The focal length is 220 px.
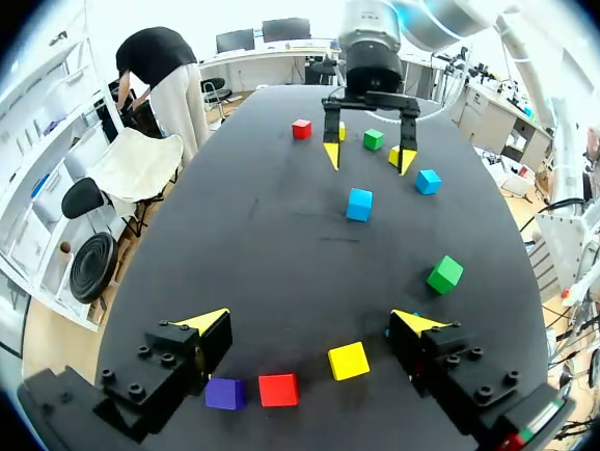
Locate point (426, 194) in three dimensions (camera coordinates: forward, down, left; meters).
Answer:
(0.322, -0.053, -0.211)

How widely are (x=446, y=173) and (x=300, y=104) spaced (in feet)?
1.421

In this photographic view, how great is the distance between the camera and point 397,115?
1.699ft

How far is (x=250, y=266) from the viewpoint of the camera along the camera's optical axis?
259 millimetres

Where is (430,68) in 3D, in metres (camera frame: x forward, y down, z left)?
(1.762, -1.920, -1.526)

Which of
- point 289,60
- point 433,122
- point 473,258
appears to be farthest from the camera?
point 289,60

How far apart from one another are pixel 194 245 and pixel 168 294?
7.9 cm

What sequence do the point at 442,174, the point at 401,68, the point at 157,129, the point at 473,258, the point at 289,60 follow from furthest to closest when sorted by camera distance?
the point at 289,60 → the point at 157,129 → the point at 442,174 → the point at 473,258 → the point at 401,68

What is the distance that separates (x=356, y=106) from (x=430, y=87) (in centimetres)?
274.9

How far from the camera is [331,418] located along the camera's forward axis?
14.8 cm

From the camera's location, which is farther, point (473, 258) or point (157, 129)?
point (157, 129)

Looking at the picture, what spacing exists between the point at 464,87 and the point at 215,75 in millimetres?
3336

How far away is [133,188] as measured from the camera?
36.85 inches

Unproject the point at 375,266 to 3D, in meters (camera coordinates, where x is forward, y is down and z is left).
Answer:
(0.250, 0.049, -0.091)

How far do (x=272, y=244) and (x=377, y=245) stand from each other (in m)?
0.135

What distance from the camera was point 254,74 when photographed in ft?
8.627

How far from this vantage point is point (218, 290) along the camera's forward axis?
0.241 m

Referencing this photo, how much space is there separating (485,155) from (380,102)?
201.5 centimetres

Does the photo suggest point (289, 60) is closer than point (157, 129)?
No

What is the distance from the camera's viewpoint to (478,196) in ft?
1.042

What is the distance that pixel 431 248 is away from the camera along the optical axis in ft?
0.849

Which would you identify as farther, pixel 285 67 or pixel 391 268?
pixel 285 67

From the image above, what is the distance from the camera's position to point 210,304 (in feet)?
0.750
